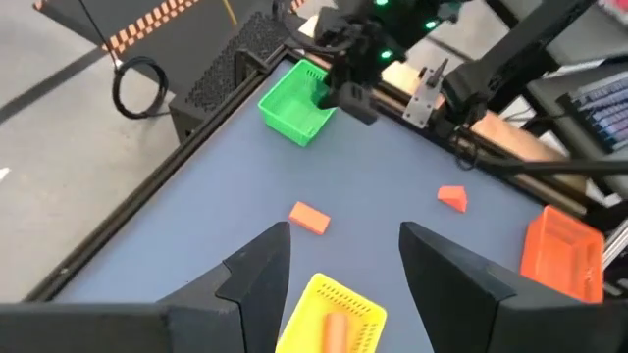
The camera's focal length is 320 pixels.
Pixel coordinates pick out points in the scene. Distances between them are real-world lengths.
[INFO] range the point at (486, 176) to the point at (55, 93): 1.75 meters
[INFO] point-to-point distance the point at (420, 73)–the point at (118, 216): 0.68 meters
[INFO] the point at (420, 73) range from camera: 0.75 meters
[INFO] the point at (118, 216) depth value: 0.47 meters
[INFO] the point at (282, 67) to the point at (136, 39) straight line: 1.40 meters
